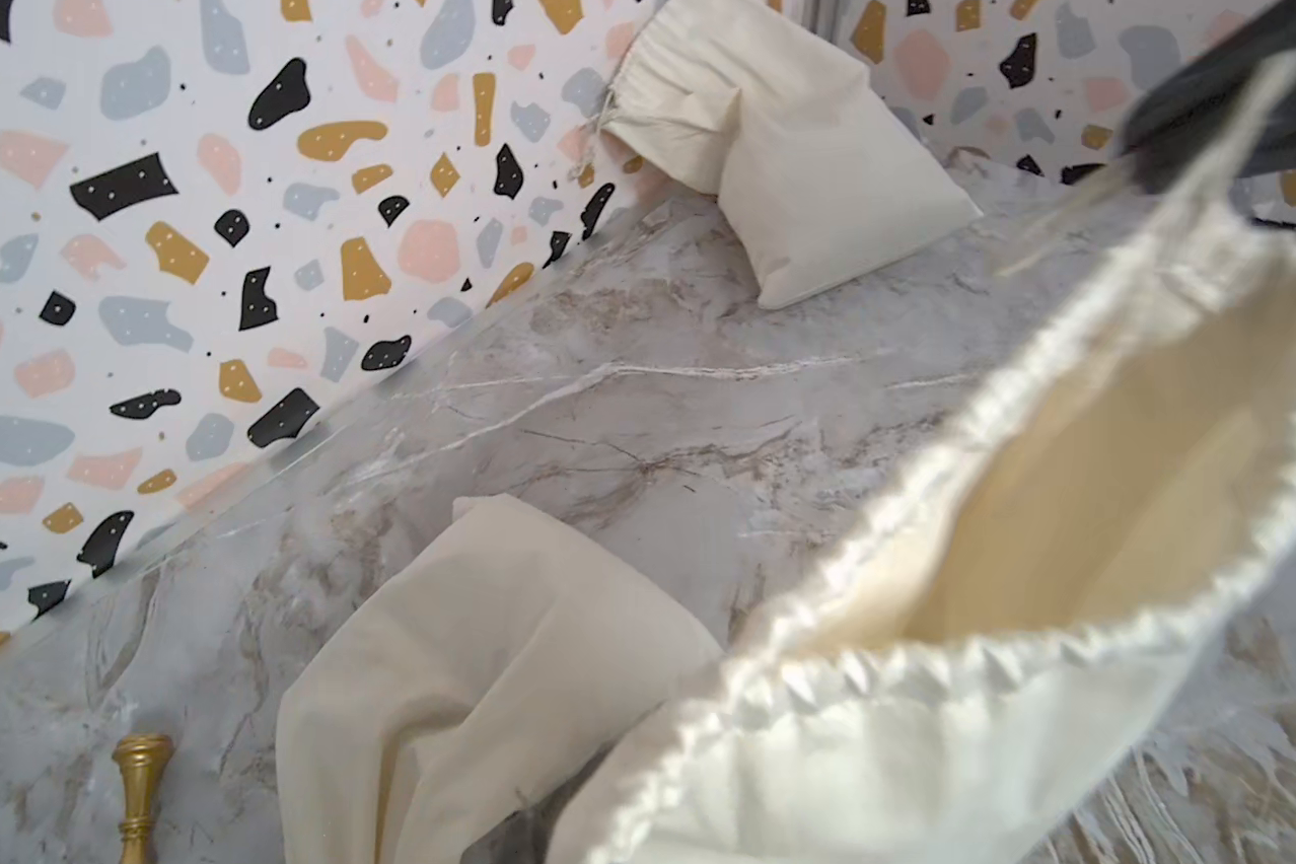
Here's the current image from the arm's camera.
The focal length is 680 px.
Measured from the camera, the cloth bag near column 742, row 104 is 0.569 meters away.
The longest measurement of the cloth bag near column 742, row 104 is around 0.279 meters.
